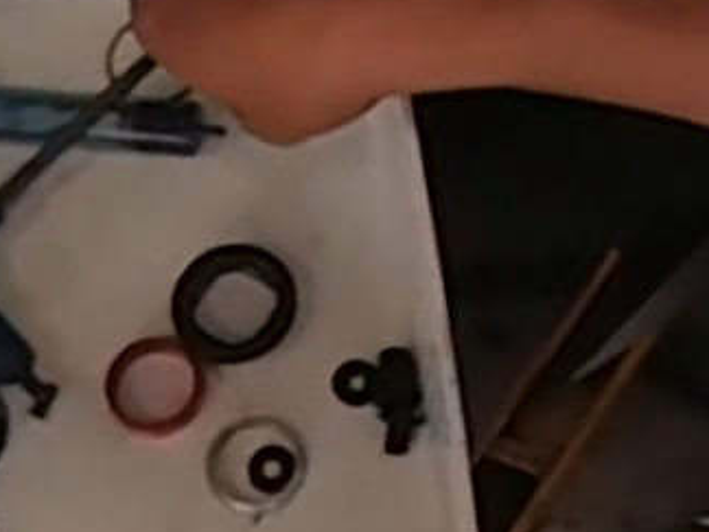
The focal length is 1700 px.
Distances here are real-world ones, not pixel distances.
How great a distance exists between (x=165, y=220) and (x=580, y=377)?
0.541 ft

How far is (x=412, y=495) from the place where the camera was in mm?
591

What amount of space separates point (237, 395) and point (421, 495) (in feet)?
0.247

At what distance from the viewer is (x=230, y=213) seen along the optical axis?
25.14 inches

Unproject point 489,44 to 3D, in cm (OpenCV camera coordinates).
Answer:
(3.7, -6.1, 46.3)

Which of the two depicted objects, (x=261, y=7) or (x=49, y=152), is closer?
(x=261, y=7)

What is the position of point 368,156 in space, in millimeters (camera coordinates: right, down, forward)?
(5, -41, 637)

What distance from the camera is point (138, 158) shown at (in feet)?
2.116

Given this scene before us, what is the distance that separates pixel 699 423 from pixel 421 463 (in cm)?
11.6

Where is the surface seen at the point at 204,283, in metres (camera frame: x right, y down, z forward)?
(-0.054, 0.006, 0.619)

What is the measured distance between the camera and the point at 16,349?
0.611 m

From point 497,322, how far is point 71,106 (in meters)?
0.180

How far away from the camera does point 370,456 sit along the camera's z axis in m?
0.596

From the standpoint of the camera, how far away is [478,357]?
644 millimetres

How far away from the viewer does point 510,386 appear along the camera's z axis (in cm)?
61.9

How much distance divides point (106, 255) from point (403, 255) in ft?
0.361

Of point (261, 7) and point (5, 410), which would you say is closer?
point (261, 7)

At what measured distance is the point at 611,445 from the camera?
24.51 inches

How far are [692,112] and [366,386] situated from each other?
0.595 ft

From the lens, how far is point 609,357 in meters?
0.615
